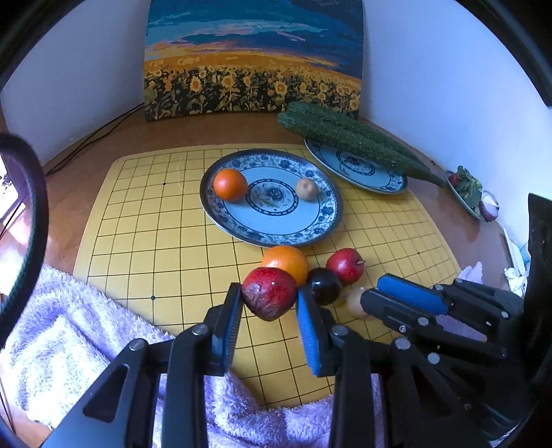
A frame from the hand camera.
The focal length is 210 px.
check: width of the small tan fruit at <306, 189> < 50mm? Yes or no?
Yes
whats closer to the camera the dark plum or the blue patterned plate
The dark plum
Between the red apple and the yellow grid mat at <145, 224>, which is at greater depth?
The yellow grid mat
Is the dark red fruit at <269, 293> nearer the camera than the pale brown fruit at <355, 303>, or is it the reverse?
The dark red fruit
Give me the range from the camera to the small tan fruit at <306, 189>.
About 209mm
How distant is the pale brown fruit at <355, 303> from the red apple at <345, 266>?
About 30mm
